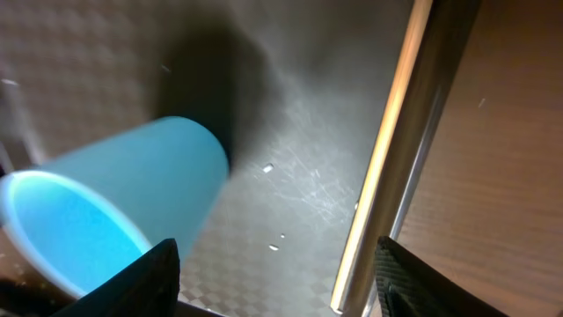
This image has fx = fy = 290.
delta to the light-blue cup (gripper frame) (inches; positive means right and up and forward) ... (-2, 1, 1)
